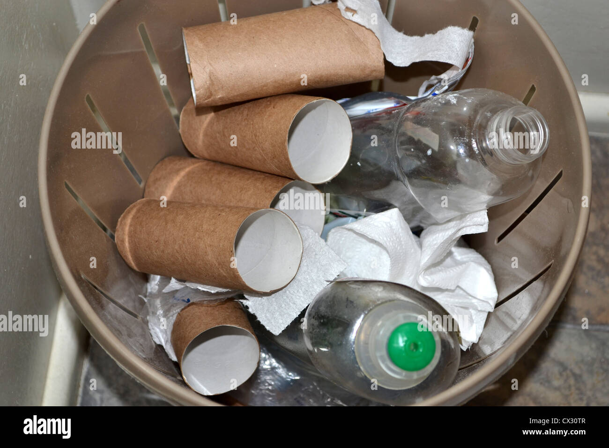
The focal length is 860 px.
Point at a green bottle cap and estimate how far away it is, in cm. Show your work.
Position in the image: (411, 347)
Opposite edges: (395, 328), (427, 365)
Size in the image = √((427 − 395)² + (365 − 328)²) = 49 px
Actual size ≈ 2.3 cm
Depth = focal length × actual size ÷ size in the image = 860 × 2.3 ÷ 49 = 40.4 cm
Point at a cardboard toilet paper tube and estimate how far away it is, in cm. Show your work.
Position in the image: (210, 244)
Opposite edges: (117, 231), (301, 255)
Size in the image = √((301 − 117)² + (255 − 231)²) = 186 px
Actual size ≈ 10.3 cm
Depth = focal length × actual size ÷ size in the image = 860 × 10.3 ÷ 186 = 47.6 cm
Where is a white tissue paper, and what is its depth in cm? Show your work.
Position in the image: (424, 263)
Opposite edges: (332, 229), (497, 295)
Size in the image = √((497 − 332)² + (295 − 229)²) = 178 px
Actual size ≈ 10.6 cm
Depth = focal length × actual size ÷ size in the image = 860 × 10.6 ÷ 178 = 51.2 cm
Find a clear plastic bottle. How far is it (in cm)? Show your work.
Position in the image: (442, 156)
Opposite edges: (326, 185), (547, 134)
Size in the image = √((547 − 326)² + (185 − 134)²) = 227 px
Actual size ≈ 12.9 cm
Depth = focal length × actual size ÷ size in the image = 860 × 12.9 ÷ 227 = 48.9 cm
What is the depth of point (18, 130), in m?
0.501
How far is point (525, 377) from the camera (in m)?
0.605
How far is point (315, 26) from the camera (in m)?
0.491
